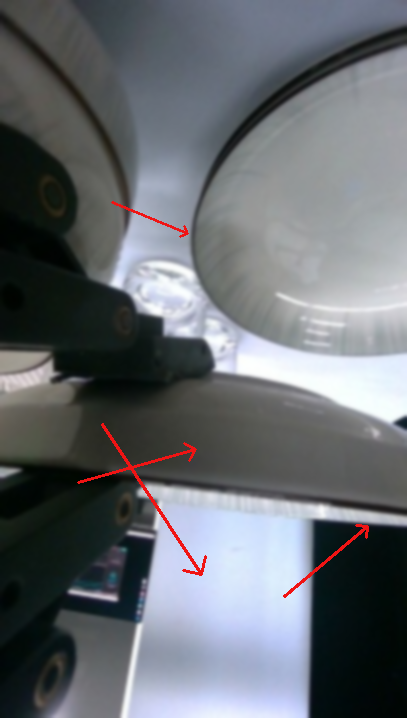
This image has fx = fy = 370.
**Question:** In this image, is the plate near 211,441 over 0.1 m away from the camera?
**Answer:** No

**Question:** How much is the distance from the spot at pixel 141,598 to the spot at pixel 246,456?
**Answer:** 1.85 m

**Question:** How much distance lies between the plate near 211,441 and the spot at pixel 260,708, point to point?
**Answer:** 1.91 m

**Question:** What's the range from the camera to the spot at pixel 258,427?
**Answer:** 0.07 m

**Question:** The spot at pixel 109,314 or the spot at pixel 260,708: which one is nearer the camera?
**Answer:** The spot at pixel 109,314

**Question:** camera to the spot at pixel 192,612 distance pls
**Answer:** 1.56 m

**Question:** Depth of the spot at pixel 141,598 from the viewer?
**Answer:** 1.58 m

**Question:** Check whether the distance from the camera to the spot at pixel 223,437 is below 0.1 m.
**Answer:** Yes

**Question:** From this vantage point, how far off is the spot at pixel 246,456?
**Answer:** 0.07 m

